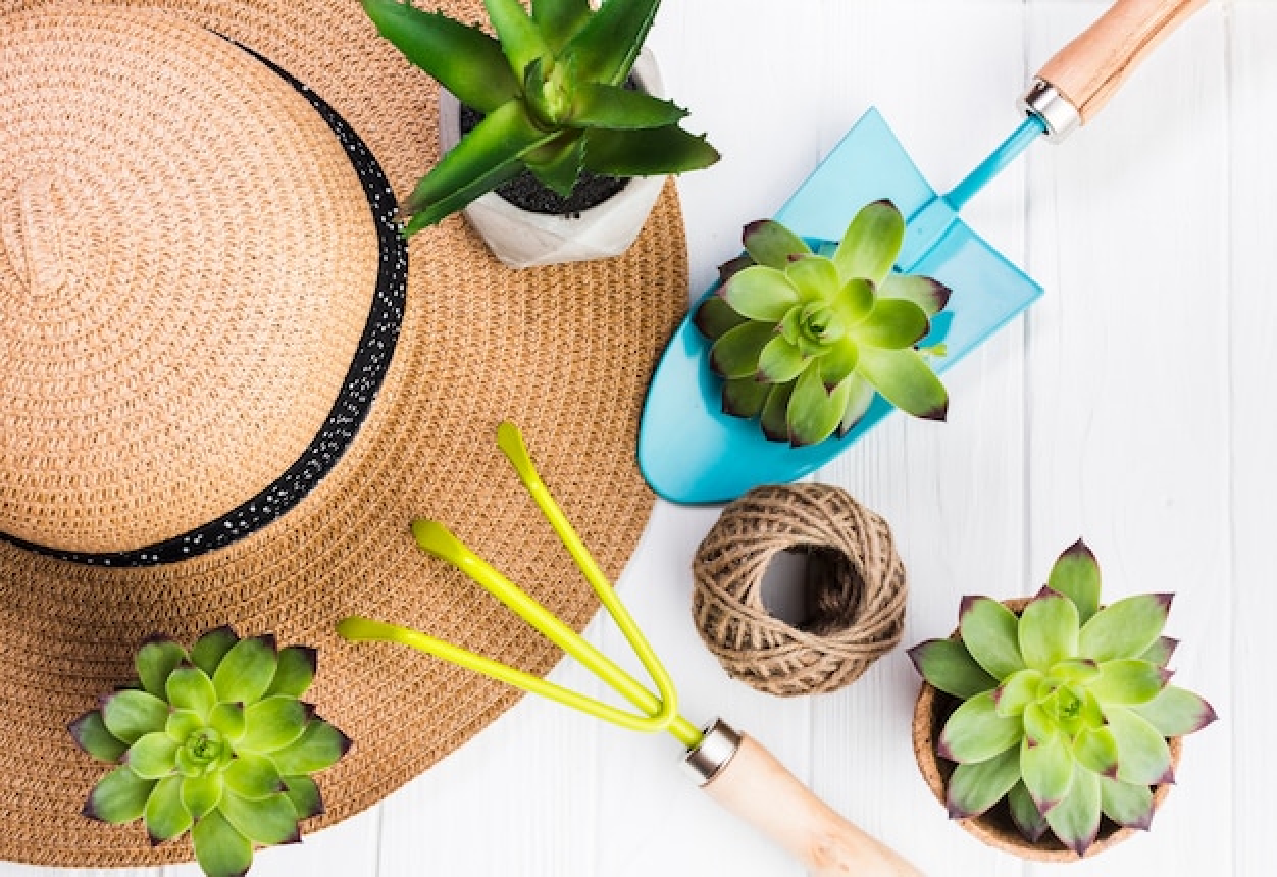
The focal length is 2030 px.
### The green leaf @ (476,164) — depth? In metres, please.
0.630 metres

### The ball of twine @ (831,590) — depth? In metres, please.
0.751 metres

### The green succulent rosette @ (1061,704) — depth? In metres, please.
0.670 metres

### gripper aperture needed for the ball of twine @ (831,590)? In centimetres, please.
7.5 centimetres

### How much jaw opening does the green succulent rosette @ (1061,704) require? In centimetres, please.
9.8 centimetres

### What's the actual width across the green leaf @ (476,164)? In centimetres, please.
1.8 centimetres

